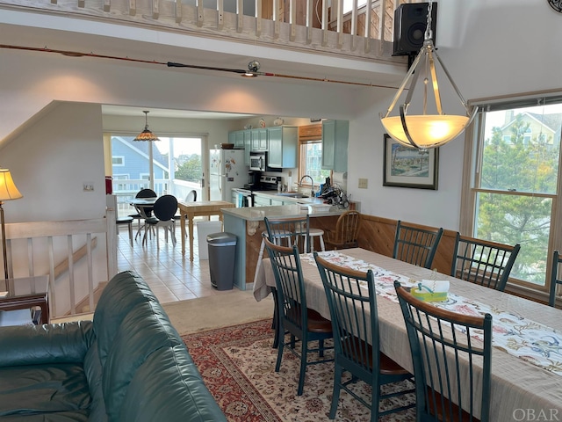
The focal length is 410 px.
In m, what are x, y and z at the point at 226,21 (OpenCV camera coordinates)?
(-0.43, -1.50, 3.23)

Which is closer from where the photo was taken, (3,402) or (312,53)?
(3,402)

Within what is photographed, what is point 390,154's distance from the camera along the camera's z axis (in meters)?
4.75

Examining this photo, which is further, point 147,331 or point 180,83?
point 180,83

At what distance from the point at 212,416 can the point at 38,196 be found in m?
4.59

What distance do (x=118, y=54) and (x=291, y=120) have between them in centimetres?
436

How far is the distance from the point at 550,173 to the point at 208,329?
3.10 meters

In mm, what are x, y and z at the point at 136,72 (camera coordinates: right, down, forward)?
(-1444, -1382, 4055)

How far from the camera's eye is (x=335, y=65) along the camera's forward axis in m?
3.72

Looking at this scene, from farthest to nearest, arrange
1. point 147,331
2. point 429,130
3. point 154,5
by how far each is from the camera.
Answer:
point 154,5
point 429,130
point 147,331

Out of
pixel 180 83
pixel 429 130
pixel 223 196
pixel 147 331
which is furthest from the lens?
pixel 223 196

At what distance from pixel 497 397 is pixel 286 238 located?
3.46m

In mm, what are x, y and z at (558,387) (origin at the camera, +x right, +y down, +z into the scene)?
(952, 605, 1395)

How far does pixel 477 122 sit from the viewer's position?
3.77 metres

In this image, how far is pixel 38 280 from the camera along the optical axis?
3.03 m

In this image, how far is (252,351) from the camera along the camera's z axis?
3.15m

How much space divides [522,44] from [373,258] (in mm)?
2164

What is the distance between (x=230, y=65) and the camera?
3.76m

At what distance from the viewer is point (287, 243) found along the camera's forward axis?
15.5ft

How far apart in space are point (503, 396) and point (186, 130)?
891cm

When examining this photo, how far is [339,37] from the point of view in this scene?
3627 mm

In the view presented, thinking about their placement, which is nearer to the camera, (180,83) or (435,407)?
(435,407)

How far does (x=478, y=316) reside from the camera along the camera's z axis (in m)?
2.02
